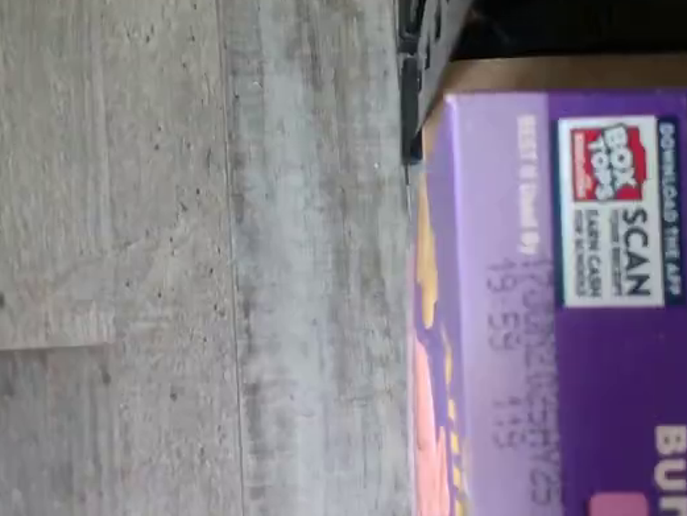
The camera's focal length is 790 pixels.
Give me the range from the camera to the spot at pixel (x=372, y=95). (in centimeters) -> 38.8 centimeters.
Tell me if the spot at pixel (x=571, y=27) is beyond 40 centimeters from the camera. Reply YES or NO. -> NO.
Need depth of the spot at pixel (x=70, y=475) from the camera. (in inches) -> 15.3 inches.
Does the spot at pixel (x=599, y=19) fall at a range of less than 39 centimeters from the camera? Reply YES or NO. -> YES.
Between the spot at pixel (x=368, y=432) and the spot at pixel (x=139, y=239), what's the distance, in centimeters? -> 14.5 centimeters.
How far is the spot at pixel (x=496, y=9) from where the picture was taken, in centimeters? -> 25.3 centimeters.
